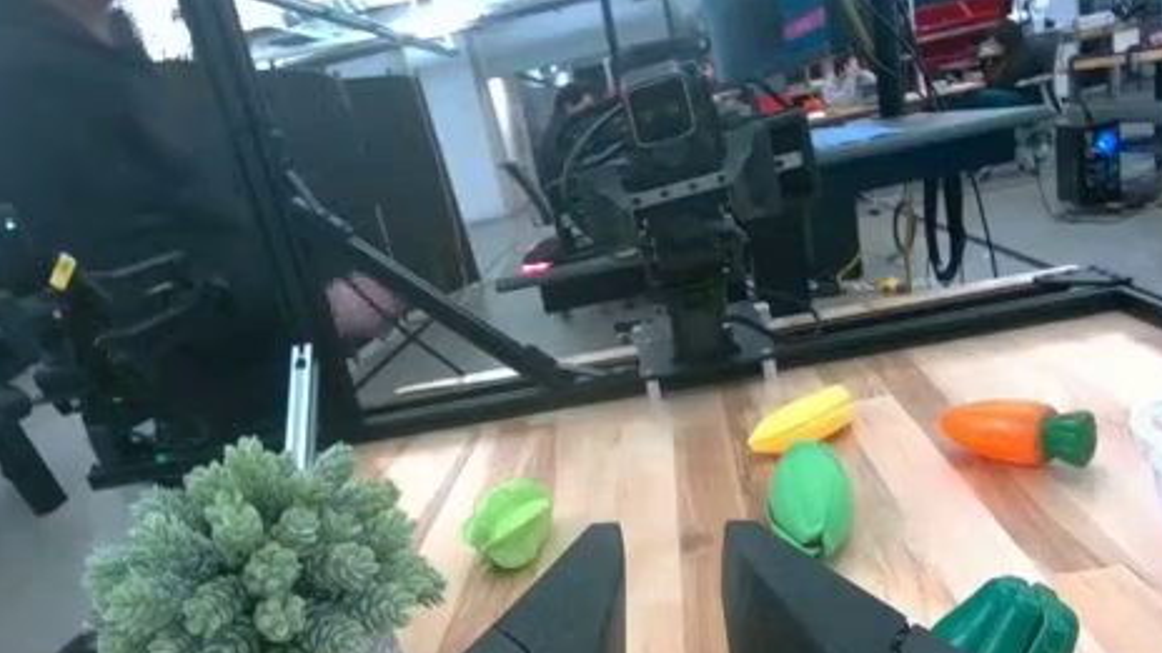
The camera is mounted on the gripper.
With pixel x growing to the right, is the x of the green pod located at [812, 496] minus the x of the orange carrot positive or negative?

negative

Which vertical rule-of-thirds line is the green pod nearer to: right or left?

right

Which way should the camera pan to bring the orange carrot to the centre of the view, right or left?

right

